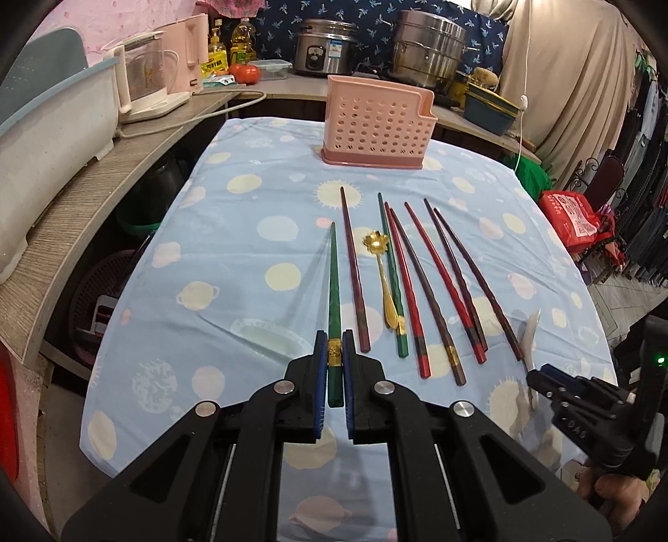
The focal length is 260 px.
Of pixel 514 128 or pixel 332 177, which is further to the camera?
pixel 514 128

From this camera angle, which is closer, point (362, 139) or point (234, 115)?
point (362, 139)

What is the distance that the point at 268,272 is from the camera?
0.254 m

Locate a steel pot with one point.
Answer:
(430, 52)

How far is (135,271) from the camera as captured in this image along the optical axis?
24.7 centimetres

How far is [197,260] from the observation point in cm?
25.2

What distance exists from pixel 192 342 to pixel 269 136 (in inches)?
16.77

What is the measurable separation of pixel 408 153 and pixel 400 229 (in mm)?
185

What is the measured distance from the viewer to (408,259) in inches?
11.32

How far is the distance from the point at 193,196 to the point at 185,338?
0.724 feet

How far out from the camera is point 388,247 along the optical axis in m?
0.292

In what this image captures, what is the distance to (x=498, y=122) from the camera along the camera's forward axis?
0.659 metres

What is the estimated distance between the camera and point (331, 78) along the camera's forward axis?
302 mm

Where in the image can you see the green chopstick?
[334,292]

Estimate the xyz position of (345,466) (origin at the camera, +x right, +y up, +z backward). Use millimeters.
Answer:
(8, -147, -151)

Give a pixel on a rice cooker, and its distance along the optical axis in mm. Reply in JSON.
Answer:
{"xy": [324, 52], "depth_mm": 694}

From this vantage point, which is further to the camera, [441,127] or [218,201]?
[441,127]

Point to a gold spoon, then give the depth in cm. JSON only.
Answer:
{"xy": [382, 271], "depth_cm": 27.2}

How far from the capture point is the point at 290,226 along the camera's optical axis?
298mm

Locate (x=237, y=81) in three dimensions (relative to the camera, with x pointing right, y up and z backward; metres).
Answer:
(-0.317, 0.619, -0.630)

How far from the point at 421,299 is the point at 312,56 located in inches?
37.72
